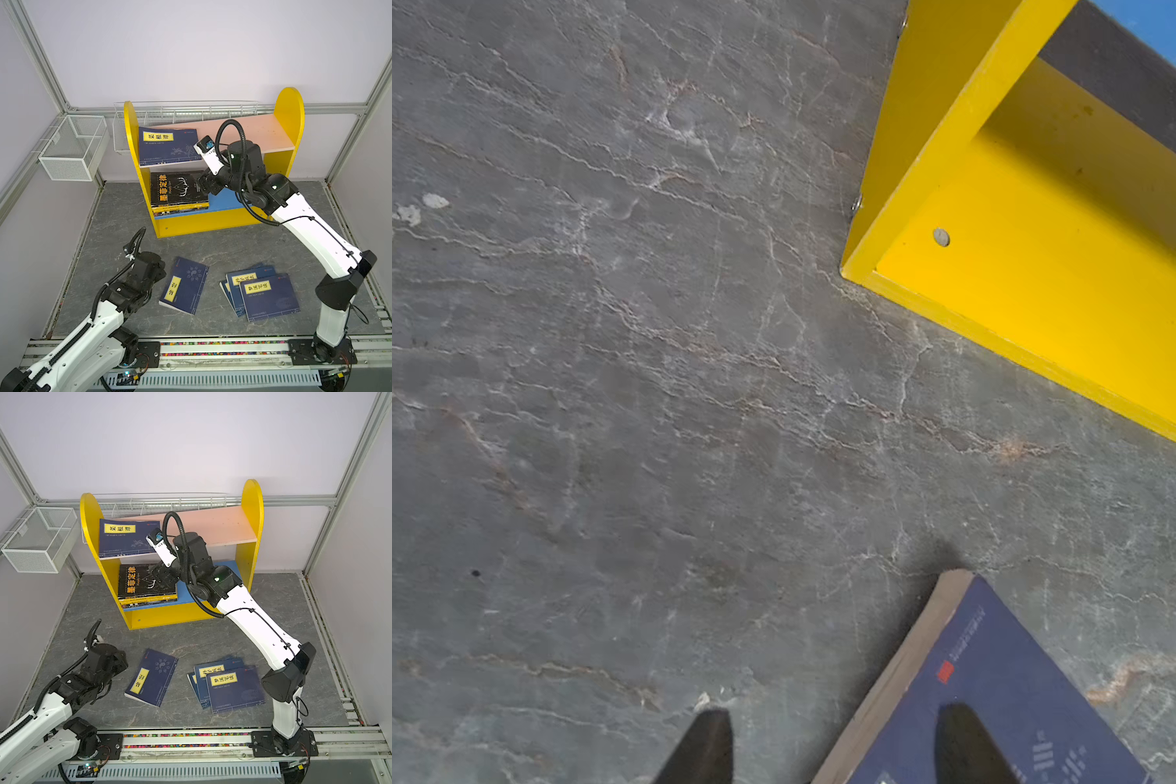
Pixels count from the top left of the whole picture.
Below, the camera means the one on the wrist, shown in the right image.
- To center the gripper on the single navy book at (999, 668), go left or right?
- right
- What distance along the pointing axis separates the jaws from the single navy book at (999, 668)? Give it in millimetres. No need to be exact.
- roughly 86 mm
